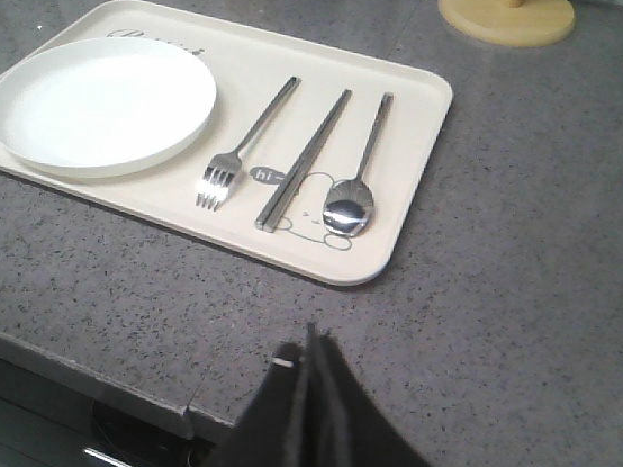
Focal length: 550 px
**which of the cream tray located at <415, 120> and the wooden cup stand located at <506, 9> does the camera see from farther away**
the wooden cup stand

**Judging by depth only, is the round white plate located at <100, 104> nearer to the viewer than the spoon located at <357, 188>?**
no

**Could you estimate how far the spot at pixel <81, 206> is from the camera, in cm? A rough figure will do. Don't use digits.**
forty-one centimetres

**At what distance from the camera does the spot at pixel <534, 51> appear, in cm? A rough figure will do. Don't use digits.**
fifty-nine centimetres

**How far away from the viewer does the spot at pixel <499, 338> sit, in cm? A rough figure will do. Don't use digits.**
thirty-five centimetres

